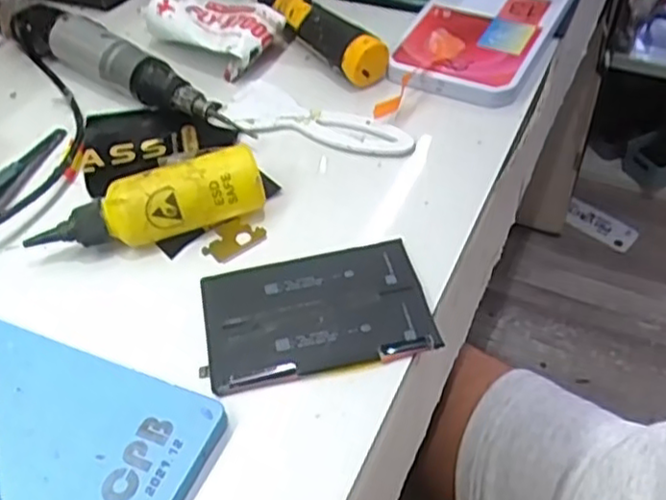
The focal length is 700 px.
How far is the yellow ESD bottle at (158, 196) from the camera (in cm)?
36.7
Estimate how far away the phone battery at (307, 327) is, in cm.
33.5
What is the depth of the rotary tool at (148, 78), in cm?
46.5
